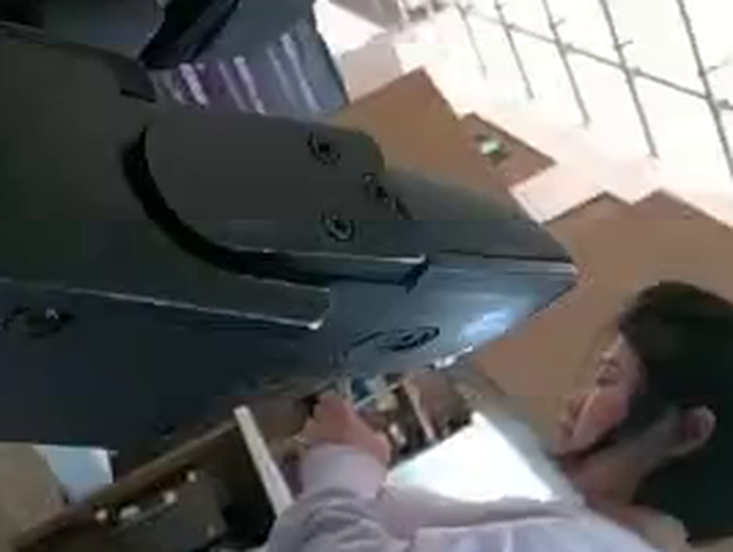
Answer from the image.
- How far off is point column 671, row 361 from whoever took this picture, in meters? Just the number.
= 1.052
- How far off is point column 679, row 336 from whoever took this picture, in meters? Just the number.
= 1.056
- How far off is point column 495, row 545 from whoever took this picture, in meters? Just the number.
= 0.911
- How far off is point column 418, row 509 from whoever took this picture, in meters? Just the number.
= 0.974
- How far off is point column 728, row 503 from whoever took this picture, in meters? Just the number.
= 1.039
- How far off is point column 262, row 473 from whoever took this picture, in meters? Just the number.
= 2.884
